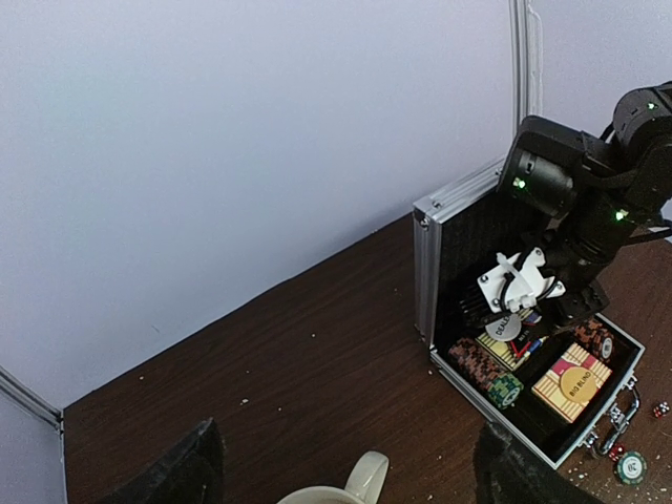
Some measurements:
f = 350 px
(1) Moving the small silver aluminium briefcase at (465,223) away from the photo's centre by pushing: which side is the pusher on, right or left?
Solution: left
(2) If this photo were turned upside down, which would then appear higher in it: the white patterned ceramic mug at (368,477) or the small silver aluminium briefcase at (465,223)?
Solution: the white patterned ceramic mug
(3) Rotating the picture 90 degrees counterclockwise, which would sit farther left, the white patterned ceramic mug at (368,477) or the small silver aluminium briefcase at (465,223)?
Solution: the small silver aluminium briefcase
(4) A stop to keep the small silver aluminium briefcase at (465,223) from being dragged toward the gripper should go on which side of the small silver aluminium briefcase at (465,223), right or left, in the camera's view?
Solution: left
